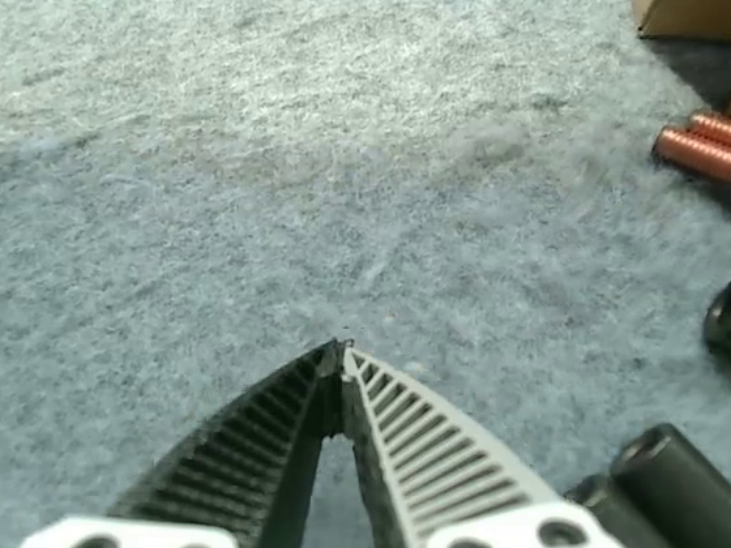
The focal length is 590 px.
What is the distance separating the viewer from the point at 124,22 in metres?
0.18

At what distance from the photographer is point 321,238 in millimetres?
154

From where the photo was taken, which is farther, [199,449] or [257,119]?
[257,119]

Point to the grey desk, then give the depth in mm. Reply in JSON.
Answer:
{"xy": [216, 149], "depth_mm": 163}

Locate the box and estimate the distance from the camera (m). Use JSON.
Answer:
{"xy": [719, 0], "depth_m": 0.153}

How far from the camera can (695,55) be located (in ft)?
0.55

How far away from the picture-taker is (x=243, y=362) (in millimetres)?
144

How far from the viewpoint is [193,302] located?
0.15m

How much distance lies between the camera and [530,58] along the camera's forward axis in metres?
0.17

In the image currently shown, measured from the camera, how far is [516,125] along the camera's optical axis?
162 millimetres

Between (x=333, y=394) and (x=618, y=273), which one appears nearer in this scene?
(x=333, y=394)

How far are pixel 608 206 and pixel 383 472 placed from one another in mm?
99

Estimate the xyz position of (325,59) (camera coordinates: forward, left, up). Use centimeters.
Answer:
(17.2, 1.2, 6.3)

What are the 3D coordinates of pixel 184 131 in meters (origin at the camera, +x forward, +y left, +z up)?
(0.166, 0.051, 0.040)

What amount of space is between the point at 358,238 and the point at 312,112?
0.133 ft

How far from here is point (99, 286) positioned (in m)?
0.15

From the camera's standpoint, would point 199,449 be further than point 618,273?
No

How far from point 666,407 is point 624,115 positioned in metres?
0.08

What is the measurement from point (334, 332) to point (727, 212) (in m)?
0.11
